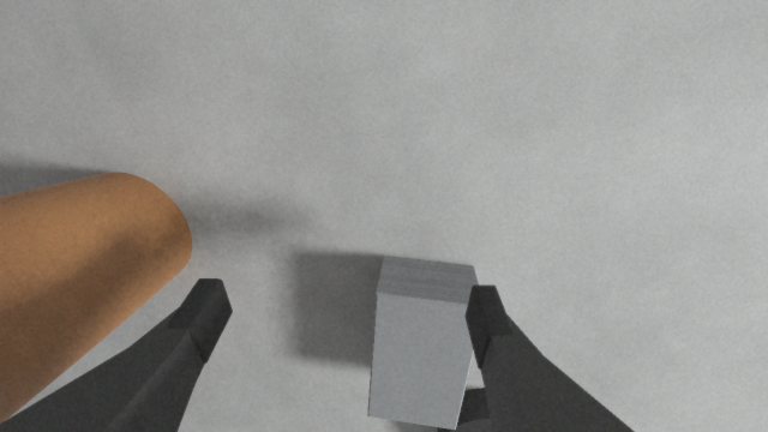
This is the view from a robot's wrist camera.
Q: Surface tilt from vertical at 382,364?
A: 90 deg.
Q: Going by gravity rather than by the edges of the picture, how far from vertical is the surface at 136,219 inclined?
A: 3 deg.
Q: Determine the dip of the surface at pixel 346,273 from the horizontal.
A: 0 deg.
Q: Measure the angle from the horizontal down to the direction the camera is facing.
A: 66 deg.
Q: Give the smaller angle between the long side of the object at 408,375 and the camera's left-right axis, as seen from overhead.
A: 86 deg.
